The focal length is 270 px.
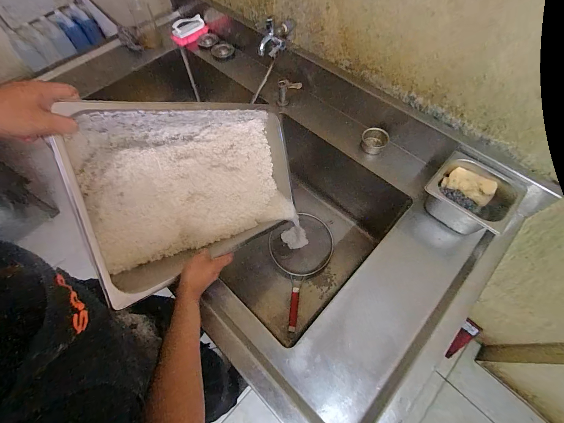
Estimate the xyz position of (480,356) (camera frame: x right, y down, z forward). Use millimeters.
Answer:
(916, 672, 1254)

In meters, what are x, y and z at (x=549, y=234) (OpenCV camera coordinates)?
(0.711, 0.061, 0.720)

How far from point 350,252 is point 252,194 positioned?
43.5 cm

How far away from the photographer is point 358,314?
1.915 ft

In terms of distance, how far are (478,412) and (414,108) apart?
1.347 meters

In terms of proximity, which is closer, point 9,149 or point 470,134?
point 9,149

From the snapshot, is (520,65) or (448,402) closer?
(520,65)

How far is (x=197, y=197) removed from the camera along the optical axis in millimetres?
645

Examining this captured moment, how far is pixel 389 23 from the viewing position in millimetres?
645

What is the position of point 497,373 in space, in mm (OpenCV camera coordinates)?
(959, 719, 1207)

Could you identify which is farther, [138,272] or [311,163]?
[311,163]

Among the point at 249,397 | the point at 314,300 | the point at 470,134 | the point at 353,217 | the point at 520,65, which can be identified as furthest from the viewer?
the point at 249,397

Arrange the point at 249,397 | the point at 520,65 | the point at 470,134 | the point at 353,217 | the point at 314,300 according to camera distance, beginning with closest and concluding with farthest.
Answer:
the point at 520,65 → the point at 470,134 → the point at 314,300 → the point at 353,217 → the point at 249,397

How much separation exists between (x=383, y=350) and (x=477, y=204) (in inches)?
16.64

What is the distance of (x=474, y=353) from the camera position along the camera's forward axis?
130.2cm

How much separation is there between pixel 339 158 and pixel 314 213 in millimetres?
228

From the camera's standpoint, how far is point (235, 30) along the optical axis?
102.8 centimetres

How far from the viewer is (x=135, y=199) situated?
0.540 meters

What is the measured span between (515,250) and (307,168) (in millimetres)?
712

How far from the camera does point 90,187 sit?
501mm

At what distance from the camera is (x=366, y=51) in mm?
736

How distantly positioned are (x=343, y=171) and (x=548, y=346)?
3.160 ft

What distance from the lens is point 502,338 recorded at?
1.169 m
